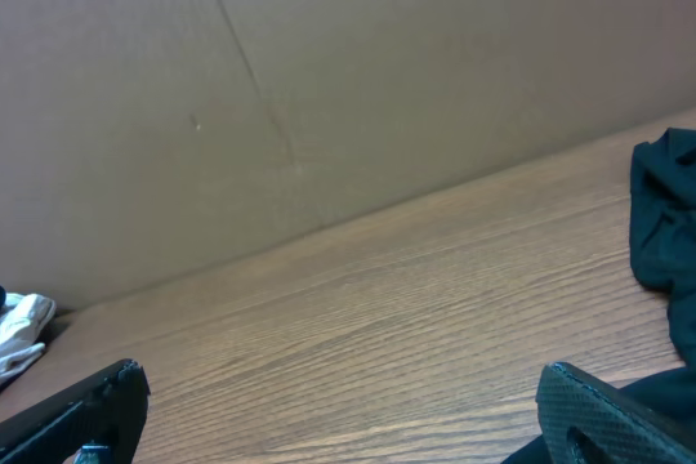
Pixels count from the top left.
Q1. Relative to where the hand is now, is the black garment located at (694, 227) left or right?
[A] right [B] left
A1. A

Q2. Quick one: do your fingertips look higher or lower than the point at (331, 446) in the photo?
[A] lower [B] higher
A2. B

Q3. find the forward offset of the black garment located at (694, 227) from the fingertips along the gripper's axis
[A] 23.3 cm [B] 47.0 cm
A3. A

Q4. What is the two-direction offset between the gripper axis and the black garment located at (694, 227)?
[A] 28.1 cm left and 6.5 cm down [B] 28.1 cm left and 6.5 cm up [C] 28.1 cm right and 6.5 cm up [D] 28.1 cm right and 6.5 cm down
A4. D

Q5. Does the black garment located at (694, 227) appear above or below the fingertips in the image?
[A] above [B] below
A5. A

